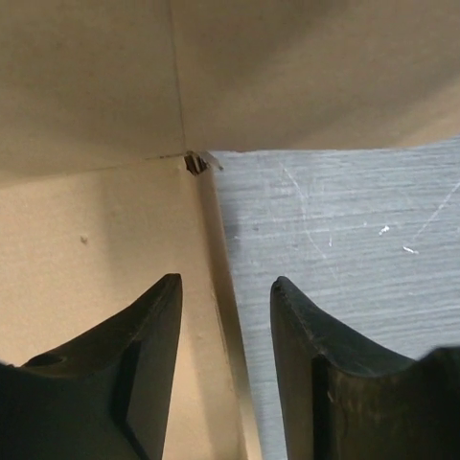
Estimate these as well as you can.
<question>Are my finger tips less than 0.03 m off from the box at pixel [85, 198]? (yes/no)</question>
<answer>no</answer>
